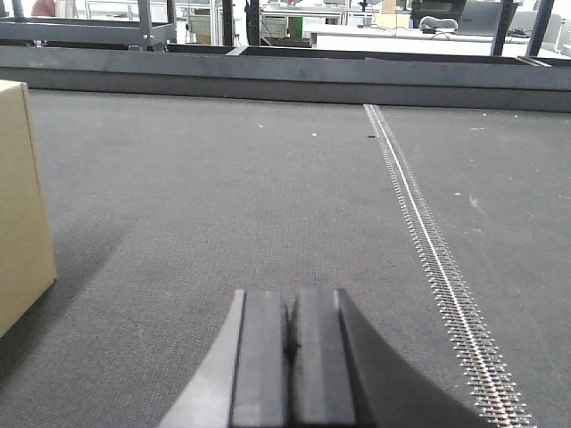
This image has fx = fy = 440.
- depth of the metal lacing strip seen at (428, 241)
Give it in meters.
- 0.413m
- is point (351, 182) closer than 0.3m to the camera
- no
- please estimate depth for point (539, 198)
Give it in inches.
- 19.7in
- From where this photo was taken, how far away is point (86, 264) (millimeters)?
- 377mm
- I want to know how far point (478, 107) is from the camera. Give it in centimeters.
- 86.2cm
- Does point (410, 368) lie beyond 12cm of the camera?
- no
